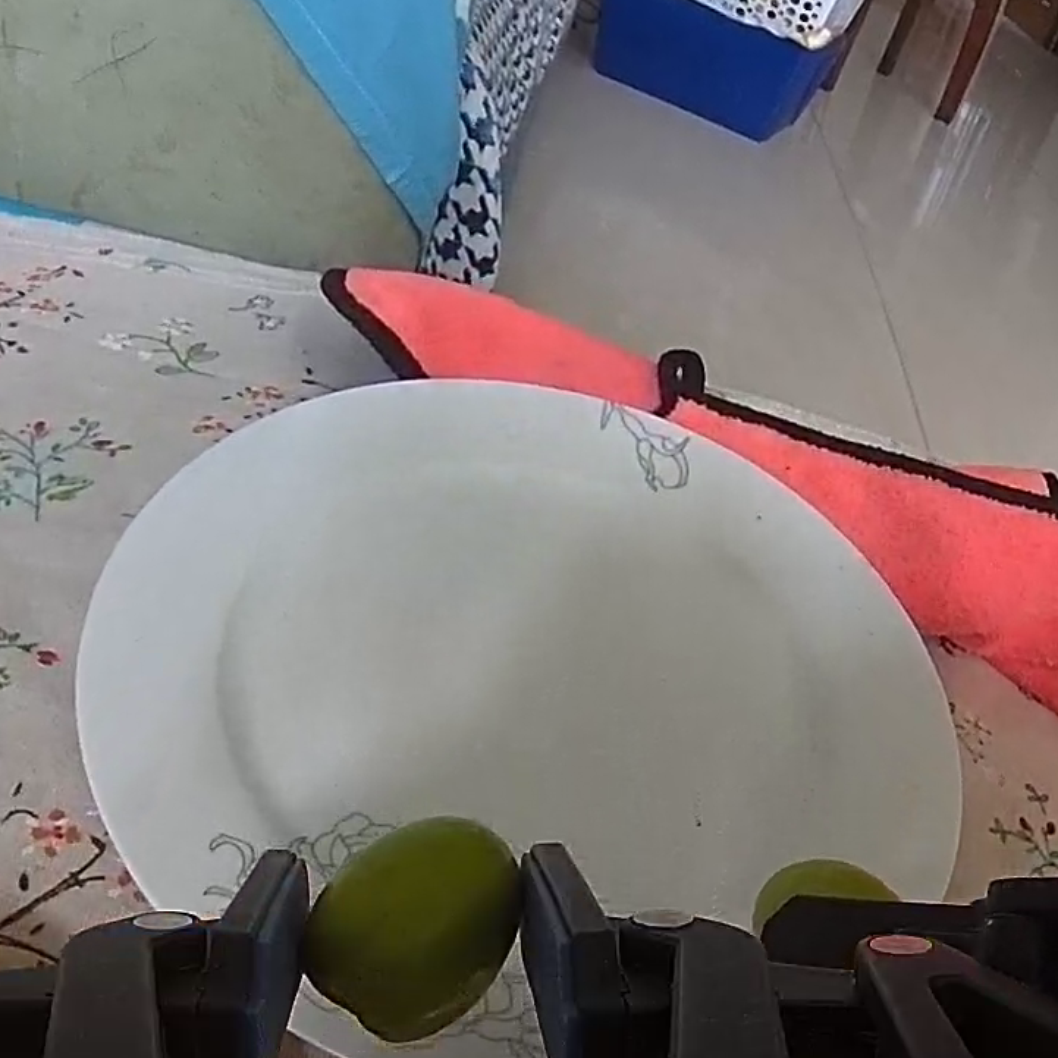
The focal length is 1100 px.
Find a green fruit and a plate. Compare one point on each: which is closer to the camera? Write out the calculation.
Green fruit: at (417, 925), depth: about 13.5 cm
Plate: at (531, 612), depth: about 26.9 cm
Depths: 13.5 < 26.9
Closer: green fruit
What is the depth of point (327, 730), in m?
0.235
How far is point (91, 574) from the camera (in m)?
0.263
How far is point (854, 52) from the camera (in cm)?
228.6
